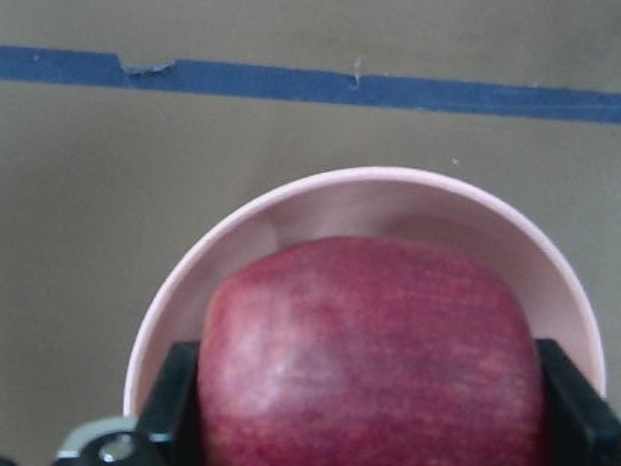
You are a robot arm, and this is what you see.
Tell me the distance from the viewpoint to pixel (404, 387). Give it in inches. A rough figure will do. 5 inches
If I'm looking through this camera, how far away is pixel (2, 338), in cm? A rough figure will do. 22 centimeters
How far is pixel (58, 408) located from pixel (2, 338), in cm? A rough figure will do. 3 centimeters
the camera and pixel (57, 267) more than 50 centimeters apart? nope
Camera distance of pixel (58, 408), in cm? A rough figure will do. 22 centimeters
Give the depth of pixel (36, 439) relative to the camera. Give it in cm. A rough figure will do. 22 centimeters
